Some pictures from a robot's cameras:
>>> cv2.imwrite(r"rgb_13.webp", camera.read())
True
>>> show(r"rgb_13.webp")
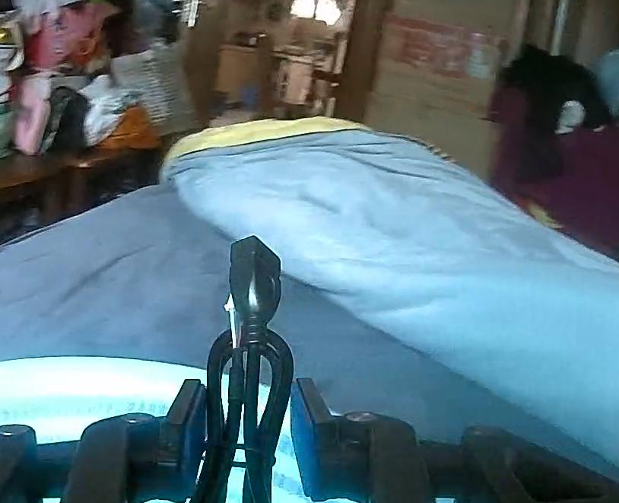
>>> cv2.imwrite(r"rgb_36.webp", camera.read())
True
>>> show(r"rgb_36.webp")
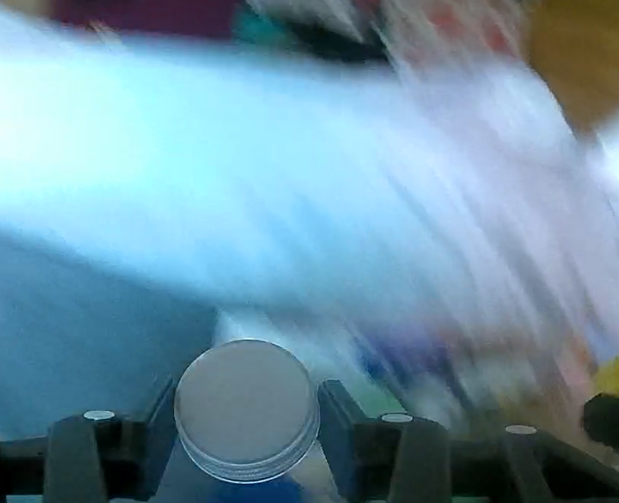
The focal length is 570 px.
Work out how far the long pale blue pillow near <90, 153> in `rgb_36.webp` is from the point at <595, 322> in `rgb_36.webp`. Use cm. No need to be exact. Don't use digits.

fifty-one centimetres

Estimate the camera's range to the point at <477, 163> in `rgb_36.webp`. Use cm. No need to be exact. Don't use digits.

fifty-seven centimetres

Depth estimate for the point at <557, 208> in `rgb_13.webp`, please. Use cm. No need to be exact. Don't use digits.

one hundred seventy-one centimetres

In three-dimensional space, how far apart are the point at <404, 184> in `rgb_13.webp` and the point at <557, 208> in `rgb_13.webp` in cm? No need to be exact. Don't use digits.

ninety-four centimetres

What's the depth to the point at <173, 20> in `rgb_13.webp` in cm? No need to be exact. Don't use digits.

two hundred twenty-four centimetres

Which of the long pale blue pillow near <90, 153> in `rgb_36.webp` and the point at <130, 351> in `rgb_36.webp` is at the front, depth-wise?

the point at <130, 351> in `rgb_36.webp`

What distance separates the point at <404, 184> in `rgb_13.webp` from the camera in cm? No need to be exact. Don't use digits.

one hundred centimetres

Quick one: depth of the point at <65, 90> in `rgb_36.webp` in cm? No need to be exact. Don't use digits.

forty-nine centimetres

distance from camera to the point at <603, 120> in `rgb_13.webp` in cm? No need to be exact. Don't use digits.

one hundred sixty-eight centimetres

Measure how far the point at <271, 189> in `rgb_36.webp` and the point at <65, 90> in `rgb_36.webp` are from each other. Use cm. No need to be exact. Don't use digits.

twenty-two centimetres

